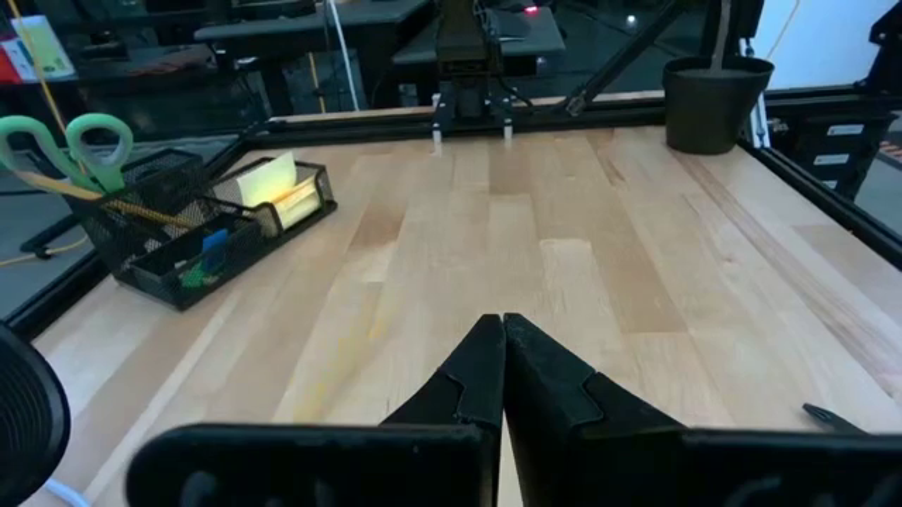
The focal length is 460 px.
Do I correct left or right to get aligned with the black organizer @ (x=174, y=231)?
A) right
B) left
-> B
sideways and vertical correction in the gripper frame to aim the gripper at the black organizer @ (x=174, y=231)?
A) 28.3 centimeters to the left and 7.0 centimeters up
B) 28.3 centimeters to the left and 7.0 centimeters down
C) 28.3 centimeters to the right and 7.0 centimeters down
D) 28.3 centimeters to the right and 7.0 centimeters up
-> B
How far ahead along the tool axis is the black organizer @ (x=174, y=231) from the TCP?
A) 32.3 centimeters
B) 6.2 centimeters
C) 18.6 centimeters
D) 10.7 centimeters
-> A
